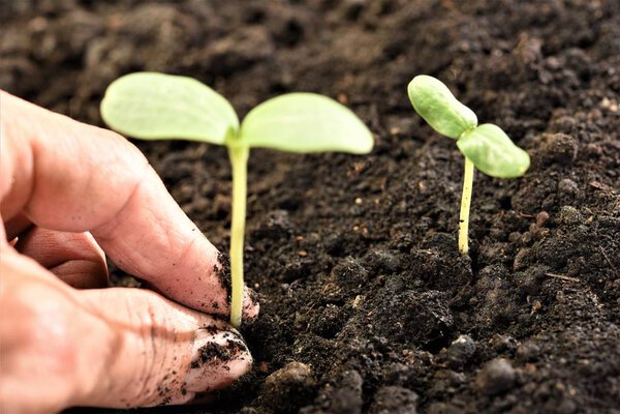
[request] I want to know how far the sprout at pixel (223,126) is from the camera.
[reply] 241 millimeters.
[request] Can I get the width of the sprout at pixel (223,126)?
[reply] 60 millimeters.
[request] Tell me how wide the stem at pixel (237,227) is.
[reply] 3 millimeters.
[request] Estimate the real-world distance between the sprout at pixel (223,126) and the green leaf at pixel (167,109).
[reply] 13 millimeters.
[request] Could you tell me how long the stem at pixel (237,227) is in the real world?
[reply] 43 millimeters.
